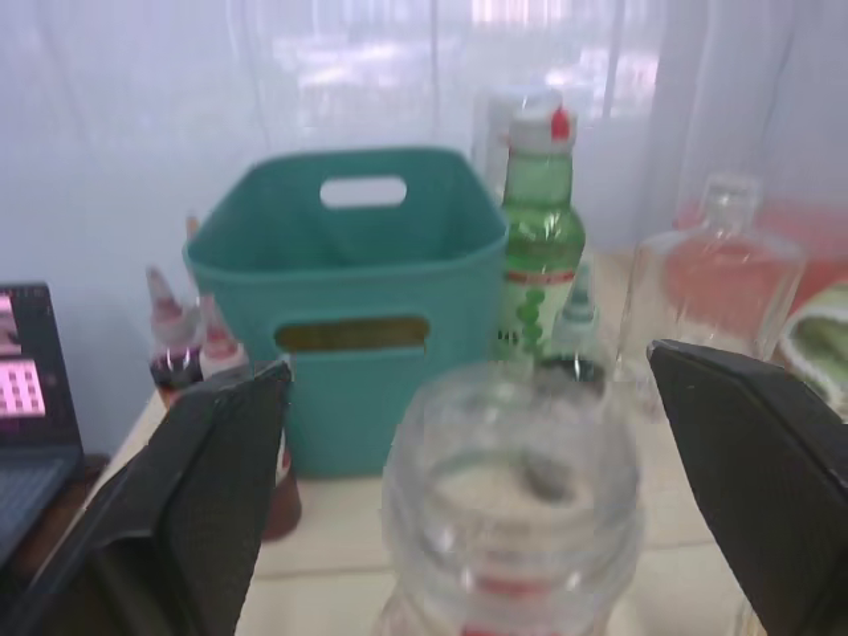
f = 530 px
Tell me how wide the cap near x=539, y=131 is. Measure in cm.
About 2.6 centimetres, judging by the image.
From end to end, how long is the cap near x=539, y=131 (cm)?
I'd put the cap near x=539, y=131 at 4.1 centimetres.
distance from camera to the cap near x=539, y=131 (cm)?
About 31.0 centimetres.
